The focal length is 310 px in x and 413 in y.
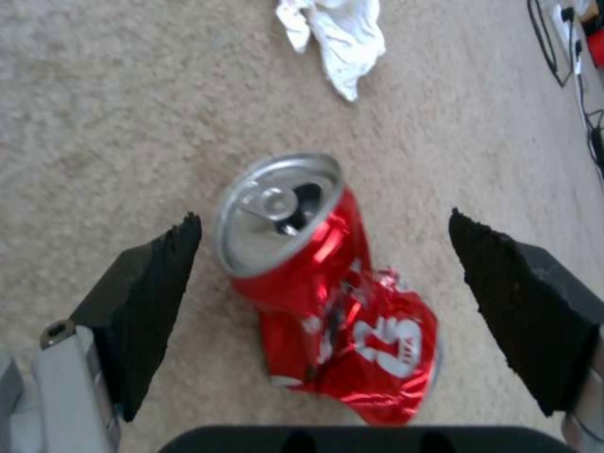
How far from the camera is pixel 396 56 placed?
0.297m

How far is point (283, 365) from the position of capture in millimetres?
142

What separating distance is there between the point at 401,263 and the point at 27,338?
21.2cm

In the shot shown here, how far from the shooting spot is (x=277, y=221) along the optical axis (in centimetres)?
11.8

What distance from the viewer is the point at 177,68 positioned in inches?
5.92

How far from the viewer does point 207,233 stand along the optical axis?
14.4cm

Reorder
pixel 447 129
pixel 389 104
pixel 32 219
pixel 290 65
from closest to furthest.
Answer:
pixel 32 219, pixel 290 65, pixel 389 104, pixel 447 129

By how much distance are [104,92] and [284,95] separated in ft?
0.324

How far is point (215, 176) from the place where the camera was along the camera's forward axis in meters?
0.152

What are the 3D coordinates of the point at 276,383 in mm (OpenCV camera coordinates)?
(-13, 57, 149)

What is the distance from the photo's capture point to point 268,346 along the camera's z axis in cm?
14.3

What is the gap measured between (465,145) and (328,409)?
304 millimetres

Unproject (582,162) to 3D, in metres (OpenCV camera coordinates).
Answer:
(0.810, -0.139, 0.891)

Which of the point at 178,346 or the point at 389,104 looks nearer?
the point at 178,346

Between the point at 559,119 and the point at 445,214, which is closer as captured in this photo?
the point at 445,214

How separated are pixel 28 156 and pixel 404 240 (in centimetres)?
22.5

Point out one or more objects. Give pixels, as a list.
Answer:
- crushed red can [328, 296]

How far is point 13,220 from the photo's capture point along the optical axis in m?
0.102
